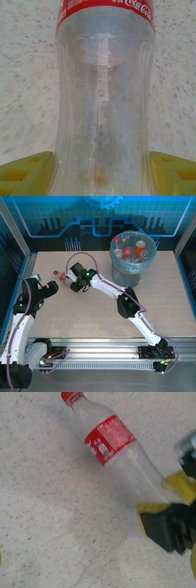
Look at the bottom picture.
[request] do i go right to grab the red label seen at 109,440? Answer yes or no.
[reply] Yes.
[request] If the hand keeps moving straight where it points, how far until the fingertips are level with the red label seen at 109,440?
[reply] Around 19.3 cm forward.
